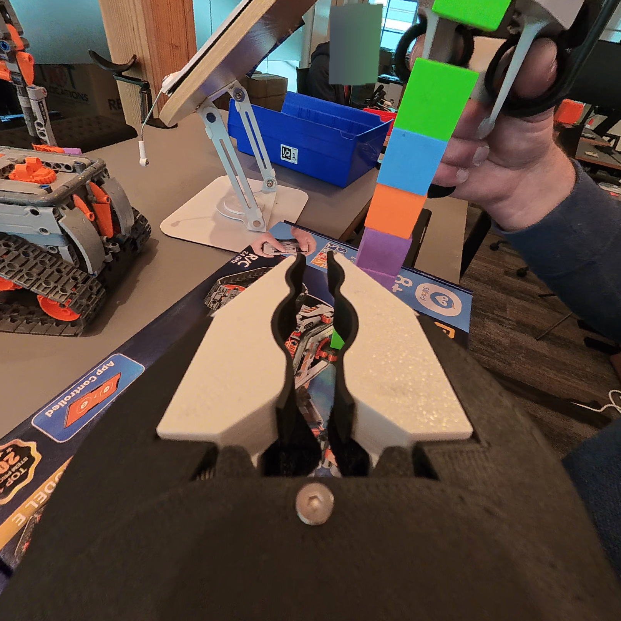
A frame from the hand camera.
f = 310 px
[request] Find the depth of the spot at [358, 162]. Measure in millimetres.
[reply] Maybe 587 millimetres.
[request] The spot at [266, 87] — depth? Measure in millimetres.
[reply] The camera is 3535 millimetres from the spot at [266, 87].
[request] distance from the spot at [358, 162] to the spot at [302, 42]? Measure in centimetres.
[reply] roughly 441.6 centimetres
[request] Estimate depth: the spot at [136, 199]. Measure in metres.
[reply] Maybe 0.461 metres.
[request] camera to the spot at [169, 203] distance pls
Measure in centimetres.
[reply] Maybe 46.5 centimetres.
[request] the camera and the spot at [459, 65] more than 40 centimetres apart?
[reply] no
